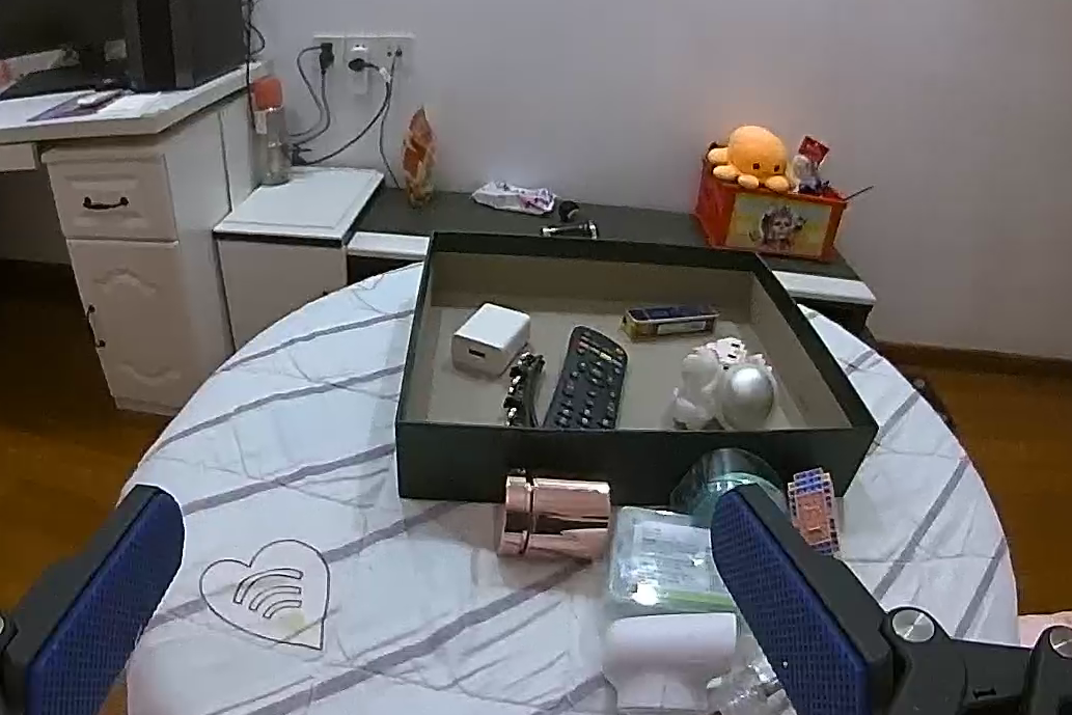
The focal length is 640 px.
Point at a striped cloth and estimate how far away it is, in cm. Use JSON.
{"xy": [354, 713], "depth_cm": 22.8}
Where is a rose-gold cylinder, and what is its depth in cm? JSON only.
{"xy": [553, 518], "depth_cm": 29.0}
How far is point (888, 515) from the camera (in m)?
0.310
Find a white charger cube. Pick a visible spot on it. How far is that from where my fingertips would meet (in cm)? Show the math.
Where the fingertips would meet: at (440, 472), depth ≈ 13.1 cm
White charger cube: at (491, 336), depth ≈ 44.0 cm
Ahead = object depth - fingertip depth = 44.0 - 13.1 = 30.9 cm
Right of the fingertips ≈ 3.4 cm
Down from the fingertips ≈ -1.4 cm
Total distance = √(ahead² + right² + down²) = √(30.9² + 3.4² + (-1.4)²) = 31.1 cm
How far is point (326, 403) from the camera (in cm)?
40.8
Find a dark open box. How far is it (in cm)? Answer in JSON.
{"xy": [624, 469], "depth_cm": 32.2}
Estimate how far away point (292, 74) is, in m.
1.511
